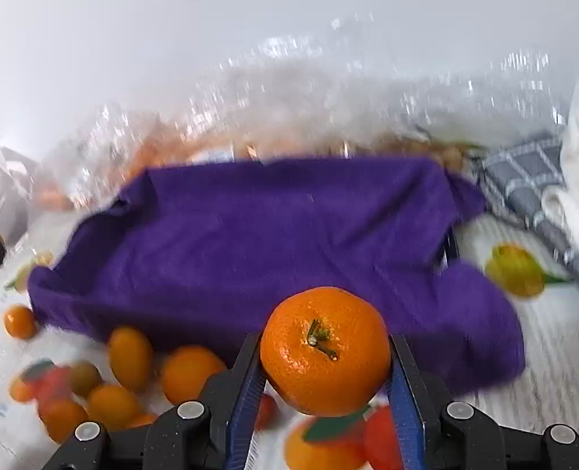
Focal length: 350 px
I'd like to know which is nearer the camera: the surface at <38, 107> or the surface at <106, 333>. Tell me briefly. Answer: The surface at <106, 333>.
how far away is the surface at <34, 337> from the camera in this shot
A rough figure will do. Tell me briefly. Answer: Depth: 26 centimetres.
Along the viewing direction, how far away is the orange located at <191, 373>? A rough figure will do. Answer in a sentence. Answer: The orange located at <191, 373> sits about 18 centimetres away.
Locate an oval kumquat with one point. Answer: <131, 357>
